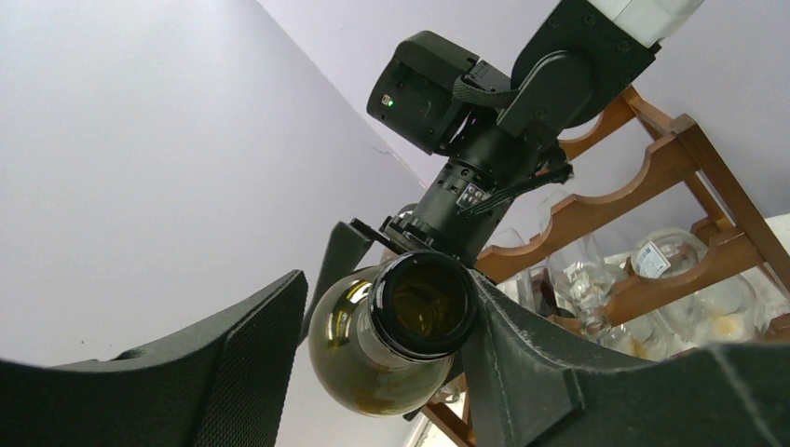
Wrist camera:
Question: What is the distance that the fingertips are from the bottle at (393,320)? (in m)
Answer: Something like 0.048 meters.

